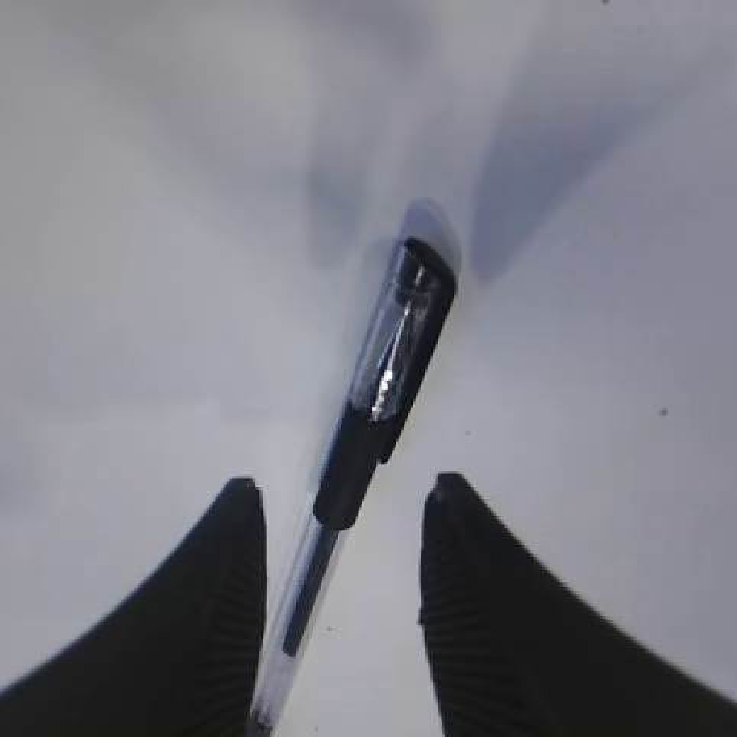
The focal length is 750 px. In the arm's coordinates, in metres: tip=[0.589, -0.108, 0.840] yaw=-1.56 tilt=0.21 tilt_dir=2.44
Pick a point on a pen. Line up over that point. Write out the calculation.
Pen: pixel (419, 283)
Spot straight below the gripper: (359, 363)
Gap right in the picture: about 0.011 m
Gap up in the picture: about 0.020 m
Picture right, in the arm's axes = (cos(yaw), sin(yaw)) = (cos(-1.56), sin(-1.56)) = (0.011, -1.000)
Picture up, in the arm's axes = (-sin(yaw), cos(yaw)) = (1.000, 0.011)
Move = gap right * picture right + gap up * picture up = 0.011 * (0.011, -1.000) + 0.020 * (1.000, 0.011) = (0.020, -0.011) m
New position = tip + move = (0.589, -0.108) + (0.020, -0.011) = (0.609, -0.119) m
Distance to move = sqrt(0.020^2 + (-0.011)^2) = 0.023 m
Lined up before moving (within 0.02 m)? 0.023 >= 0.02, so no
